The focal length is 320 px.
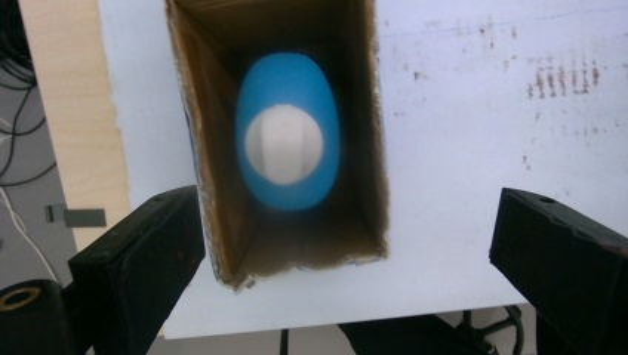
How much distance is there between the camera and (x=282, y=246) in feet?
0.65

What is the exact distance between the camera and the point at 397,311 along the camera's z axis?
34.7cm

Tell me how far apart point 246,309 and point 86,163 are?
9.36 inches

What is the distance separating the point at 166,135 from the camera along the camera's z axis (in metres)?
0.34

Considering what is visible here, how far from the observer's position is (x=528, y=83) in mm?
335

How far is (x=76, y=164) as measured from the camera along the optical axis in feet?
1.15

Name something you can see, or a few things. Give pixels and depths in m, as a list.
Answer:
- white cap (285, 145): 0.133 m
- box (371, 148): 0.172 m

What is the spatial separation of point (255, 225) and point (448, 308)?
243mm

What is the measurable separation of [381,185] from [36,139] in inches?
49.12

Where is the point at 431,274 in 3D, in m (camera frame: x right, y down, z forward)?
(0.126, 0.103, 0.343)

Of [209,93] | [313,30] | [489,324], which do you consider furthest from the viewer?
[489,324]

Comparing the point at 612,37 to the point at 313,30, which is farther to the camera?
the point at 612,37

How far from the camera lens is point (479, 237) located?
341 mm

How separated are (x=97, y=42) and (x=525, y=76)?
1.455ft

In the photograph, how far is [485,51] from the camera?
32.4cm

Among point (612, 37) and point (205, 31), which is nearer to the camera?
point (205, 31)

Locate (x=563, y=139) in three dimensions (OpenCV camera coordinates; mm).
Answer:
(273, -42, 349)

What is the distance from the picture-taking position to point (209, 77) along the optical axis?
19.5cm
